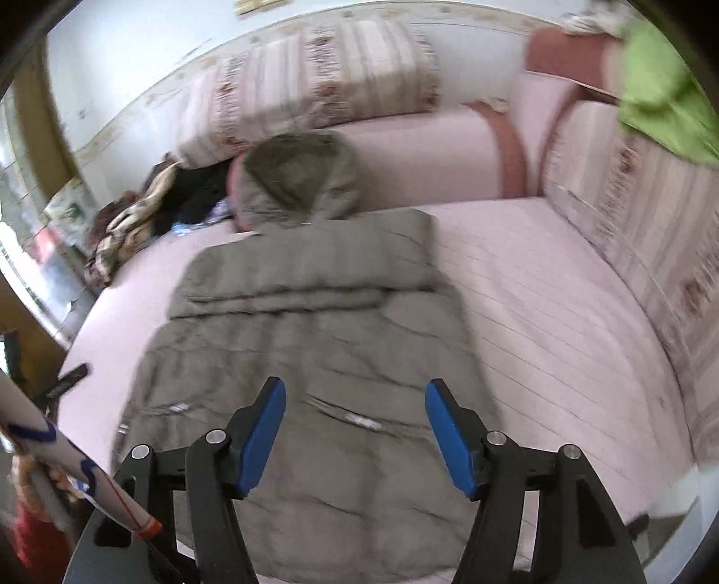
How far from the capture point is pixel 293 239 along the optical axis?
448 millimetres

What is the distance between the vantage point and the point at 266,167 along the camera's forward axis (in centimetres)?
54.8

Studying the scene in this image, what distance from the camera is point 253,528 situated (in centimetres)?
18.6

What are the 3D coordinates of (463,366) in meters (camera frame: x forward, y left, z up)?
(0.267, -0.113, -0.059)

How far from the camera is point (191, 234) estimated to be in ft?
2.344

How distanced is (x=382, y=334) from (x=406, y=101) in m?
0.583

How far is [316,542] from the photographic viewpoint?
6.91 inches

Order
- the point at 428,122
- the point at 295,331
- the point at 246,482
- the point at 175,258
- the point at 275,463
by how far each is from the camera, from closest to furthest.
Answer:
the point at 246,482 < the point at 275,463 < the point at 295,331 < the point at 428,122 < the point at 175,258

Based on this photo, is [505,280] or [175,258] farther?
[175,258]

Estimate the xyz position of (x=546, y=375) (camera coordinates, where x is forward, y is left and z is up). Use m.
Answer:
(0.278, -0.239, -0.083)

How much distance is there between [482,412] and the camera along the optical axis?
232 mm

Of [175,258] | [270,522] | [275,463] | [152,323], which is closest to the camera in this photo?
[270,522]

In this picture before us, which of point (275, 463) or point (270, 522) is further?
point (275, 463)

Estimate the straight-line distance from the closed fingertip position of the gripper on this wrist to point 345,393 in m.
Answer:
0.165

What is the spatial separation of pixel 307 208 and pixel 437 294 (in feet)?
1.271

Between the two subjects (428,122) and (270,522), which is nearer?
(270,522)

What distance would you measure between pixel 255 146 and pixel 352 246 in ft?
1.193

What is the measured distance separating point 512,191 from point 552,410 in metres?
0.575

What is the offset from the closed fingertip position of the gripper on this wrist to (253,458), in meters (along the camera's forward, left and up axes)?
(-0.059, 0.032, -0.008)

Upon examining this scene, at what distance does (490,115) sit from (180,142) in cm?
88.3

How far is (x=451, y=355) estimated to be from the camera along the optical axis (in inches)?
11.09

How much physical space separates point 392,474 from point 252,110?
789mm

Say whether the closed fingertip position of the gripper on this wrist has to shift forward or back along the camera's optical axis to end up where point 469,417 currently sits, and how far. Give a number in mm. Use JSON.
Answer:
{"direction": "back", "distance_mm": 46}

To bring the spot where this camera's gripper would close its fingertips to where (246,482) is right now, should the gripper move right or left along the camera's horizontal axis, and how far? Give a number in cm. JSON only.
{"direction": "left", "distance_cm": 3.1}

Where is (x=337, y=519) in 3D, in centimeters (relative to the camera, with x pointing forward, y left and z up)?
(19.4, 1.6, -18.7)

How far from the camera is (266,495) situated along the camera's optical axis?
0.209 m

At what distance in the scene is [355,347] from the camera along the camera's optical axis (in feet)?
1.072
